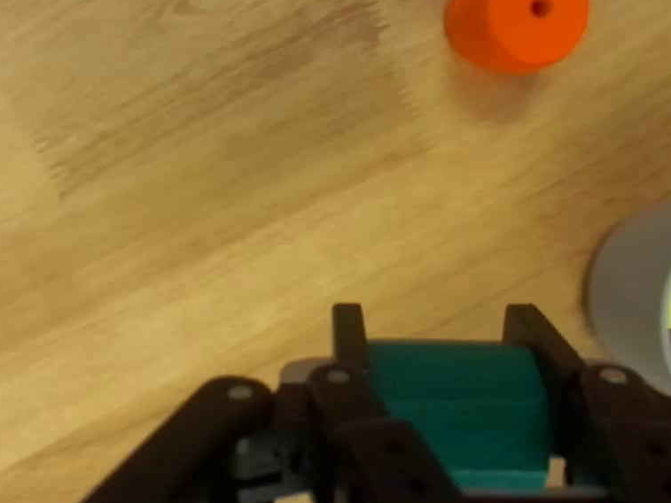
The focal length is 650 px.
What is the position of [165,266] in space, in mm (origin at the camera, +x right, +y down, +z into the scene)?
(-64, 6, 240)

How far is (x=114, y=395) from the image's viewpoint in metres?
0.24

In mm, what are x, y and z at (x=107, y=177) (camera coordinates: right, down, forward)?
(-82, -27, 233)

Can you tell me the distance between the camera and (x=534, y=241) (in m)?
0.27

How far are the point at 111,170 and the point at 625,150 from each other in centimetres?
20.6

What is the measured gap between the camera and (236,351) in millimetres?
249

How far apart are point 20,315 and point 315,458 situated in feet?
0.52

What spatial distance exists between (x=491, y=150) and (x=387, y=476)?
0.641 ft

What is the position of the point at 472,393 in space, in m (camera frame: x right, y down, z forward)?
(0.030, 0.031, 0.143)

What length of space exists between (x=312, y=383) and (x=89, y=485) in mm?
162

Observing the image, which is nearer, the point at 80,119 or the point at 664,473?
the point at 664,473

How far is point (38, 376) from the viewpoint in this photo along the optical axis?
0.770 feet

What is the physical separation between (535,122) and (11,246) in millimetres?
206

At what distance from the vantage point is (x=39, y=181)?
0.23 m

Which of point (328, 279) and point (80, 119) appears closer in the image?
point (80, 119)

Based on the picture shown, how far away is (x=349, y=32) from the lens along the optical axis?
0.25 m

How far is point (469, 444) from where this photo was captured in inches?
5.51

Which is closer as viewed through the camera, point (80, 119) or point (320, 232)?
point (80, 119)

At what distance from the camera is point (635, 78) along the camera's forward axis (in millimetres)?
273

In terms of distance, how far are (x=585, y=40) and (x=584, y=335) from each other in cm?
12.1

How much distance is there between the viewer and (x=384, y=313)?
0.26 m

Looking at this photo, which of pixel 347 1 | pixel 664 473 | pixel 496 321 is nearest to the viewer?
pixel 664 473

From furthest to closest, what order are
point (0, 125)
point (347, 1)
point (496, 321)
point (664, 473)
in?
point (496, 321), point (347, 1), point (0, 125), point (664, 473)
